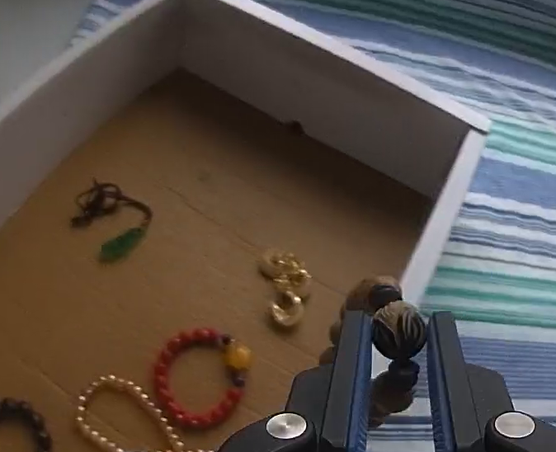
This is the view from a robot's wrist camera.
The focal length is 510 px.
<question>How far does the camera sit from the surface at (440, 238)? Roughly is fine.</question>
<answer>Approximately 31 cm</answer>
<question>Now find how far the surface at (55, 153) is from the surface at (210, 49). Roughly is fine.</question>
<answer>Approximately 17 cm</answer>
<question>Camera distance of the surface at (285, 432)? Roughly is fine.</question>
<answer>Approximately 8 cm</answer>
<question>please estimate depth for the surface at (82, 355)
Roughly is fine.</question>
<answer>Approximately 34 cm</answer>
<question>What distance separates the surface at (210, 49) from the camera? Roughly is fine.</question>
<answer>Approximately 46 cm</answer>
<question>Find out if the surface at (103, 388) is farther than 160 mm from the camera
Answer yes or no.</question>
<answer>Yes</answer>
